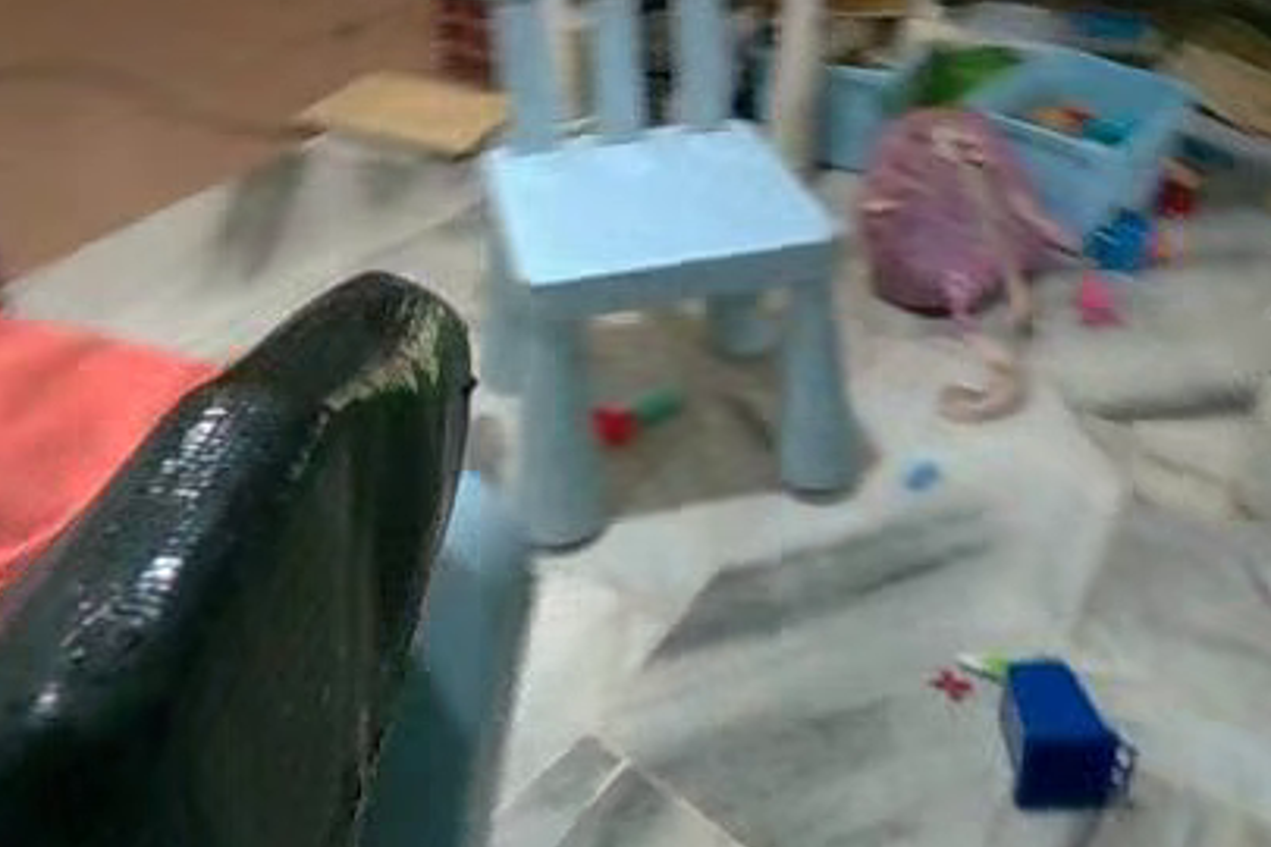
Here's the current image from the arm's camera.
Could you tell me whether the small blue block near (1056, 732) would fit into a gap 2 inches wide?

nope

